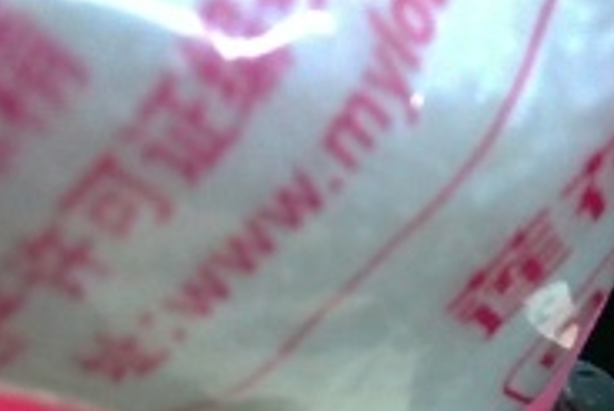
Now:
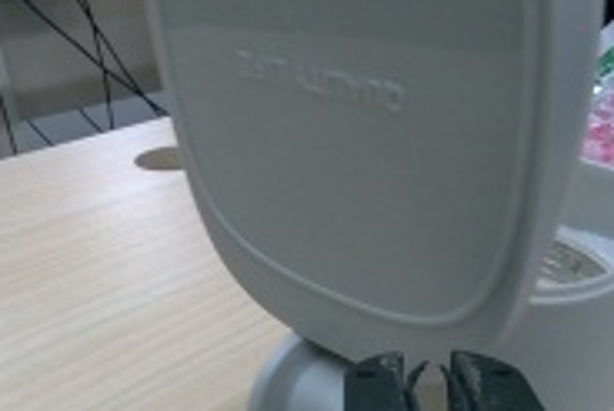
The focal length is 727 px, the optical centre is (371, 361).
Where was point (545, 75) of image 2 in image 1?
moved
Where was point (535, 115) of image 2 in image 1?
out of view
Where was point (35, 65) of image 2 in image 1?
out of view
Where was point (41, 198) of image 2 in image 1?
out of view
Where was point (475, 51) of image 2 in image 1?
out of view
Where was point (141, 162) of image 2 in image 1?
out of view
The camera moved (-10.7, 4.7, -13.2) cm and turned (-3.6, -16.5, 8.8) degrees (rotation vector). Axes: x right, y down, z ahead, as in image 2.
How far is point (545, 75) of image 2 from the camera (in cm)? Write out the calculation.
Match in image 1: it moved, so can't triangulate
Depth ≈ 8.3 cm
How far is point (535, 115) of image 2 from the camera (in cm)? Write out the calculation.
Match in image 1: out of view, so can't triangulate
Depth ≈ 8.5 cm
